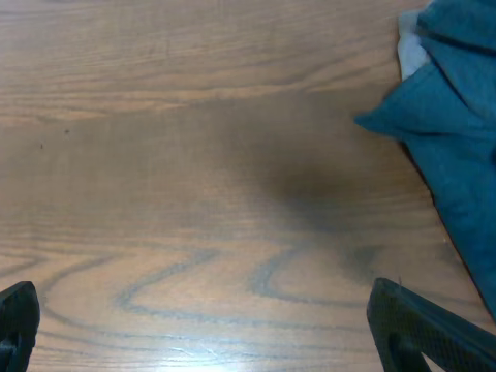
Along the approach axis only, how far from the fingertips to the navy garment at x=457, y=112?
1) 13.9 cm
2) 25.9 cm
2) 25.9 cm

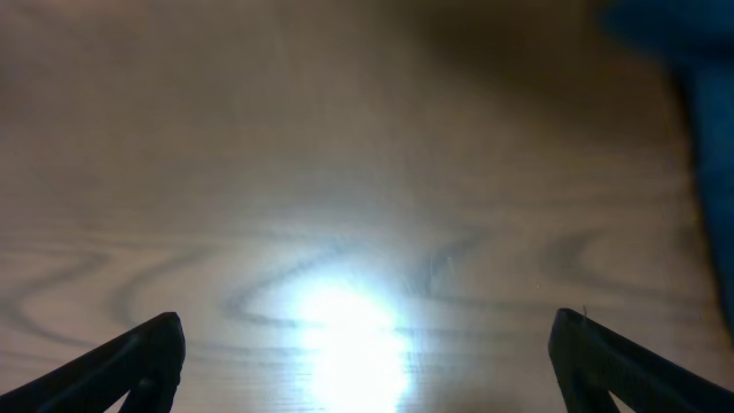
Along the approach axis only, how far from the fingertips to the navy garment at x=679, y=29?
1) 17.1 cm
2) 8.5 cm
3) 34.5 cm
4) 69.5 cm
1) 17.1 cm

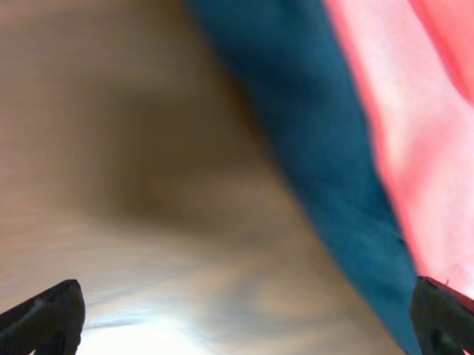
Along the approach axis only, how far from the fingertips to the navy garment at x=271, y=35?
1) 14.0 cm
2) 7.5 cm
1) 14.0 cm

